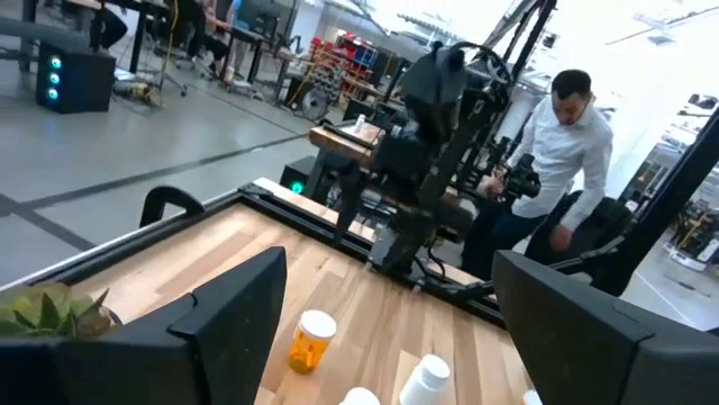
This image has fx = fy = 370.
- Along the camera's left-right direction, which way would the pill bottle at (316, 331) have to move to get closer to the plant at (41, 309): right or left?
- left
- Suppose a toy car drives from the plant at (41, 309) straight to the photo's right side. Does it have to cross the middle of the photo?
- yes
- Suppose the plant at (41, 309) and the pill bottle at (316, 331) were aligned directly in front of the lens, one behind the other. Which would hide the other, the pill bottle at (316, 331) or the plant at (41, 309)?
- the plant
